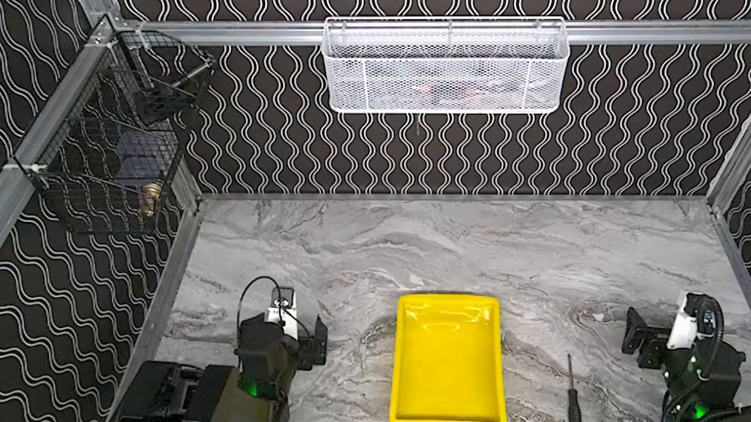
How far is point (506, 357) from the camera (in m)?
0.984
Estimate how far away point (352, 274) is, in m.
1.099
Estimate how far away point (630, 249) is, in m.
1.155
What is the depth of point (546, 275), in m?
1.097
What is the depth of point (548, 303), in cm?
106.2
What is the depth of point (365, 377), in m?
0.962
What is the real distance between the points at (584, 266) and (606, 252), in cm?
6.0
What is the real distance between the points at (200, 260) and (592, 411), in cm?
81.1
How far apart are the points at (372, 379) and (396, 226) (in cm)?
35.7
